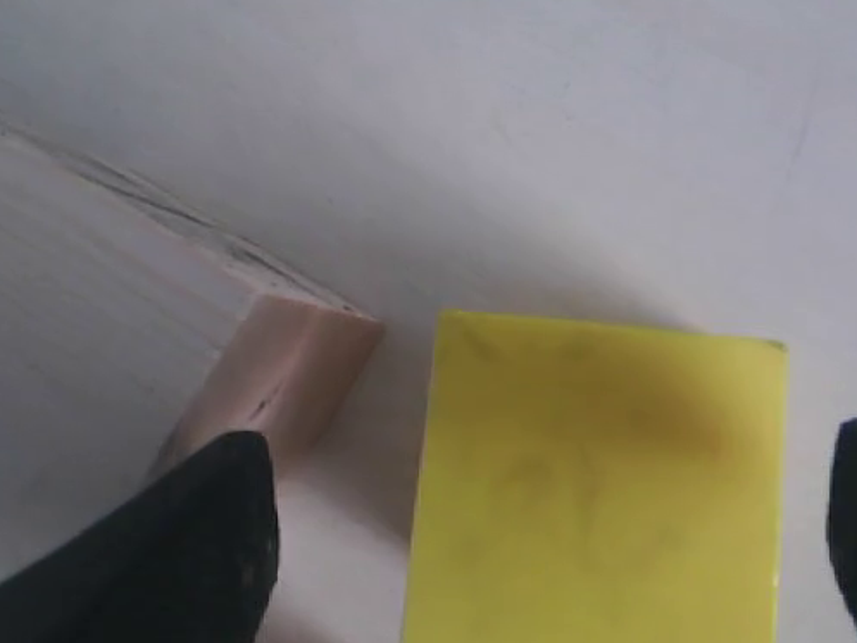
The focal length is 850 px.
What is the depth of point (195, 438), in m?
0.14
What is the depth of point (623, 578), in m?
0.14
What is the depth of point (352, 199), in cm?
21.3
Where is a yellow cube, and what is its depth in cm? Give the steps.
Position in the image: (597, 538)
Endpoints: (420, 494), (778, 527)
Size in the image = √((778 - 420)² + (527 - 494)²) = 360 px
Physical size ≈ 5.8 cm
Depth = focal length × physical size / size in the image = 850 × 5.8 / 360 = 13.7 cm
